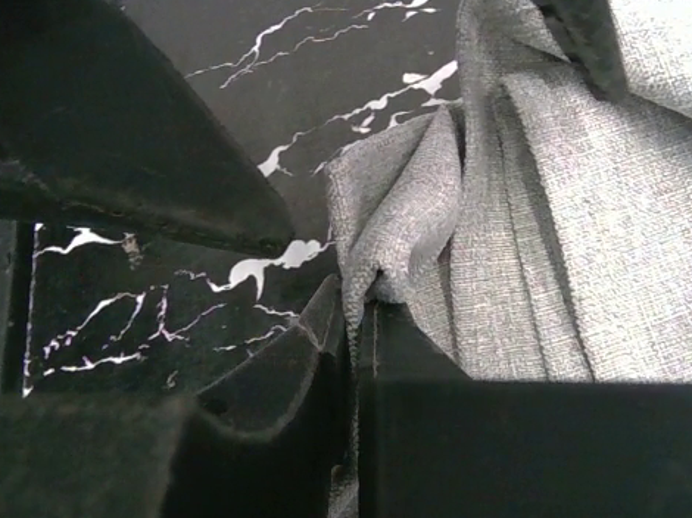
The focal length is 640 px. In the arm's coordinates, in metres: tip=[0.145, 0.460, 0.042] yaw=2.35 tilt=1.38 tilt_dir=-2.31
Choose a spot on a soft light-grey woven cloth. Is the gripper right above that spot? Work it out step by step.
Soft light-grey woven cloth: at (673, 236)
Where the gripper would land: (357, 289)
Error right in the picture ≈ 0.072 m
Error up in the picture ≈ 0.008 m
Picture right, in the arm's axes = (cos(yaw), sin(yaw)) = (cos(2.35), sin(2.35)) = (-0.703, 0.711)
Picture up, in the arm's axes = (-sin(yaw), cos(yaw)) = (-0.711, -0.703)
Move = error right * picture right + error up * picture up = 0.072 * (-0.703, 0.711) + 0.008 * (-0.711, -0.703) = (-0.056, 0.046) m
Target = tip + move = (0.145, 0.460) + (-0.056, 0.046) = (0.089, 0.506) m
Length of the move = sqrt((-0.056)^2 + 0.046^2) = 0.072 m
Lined up (within 0.02 m)? 0.072 >= 0.02, so no
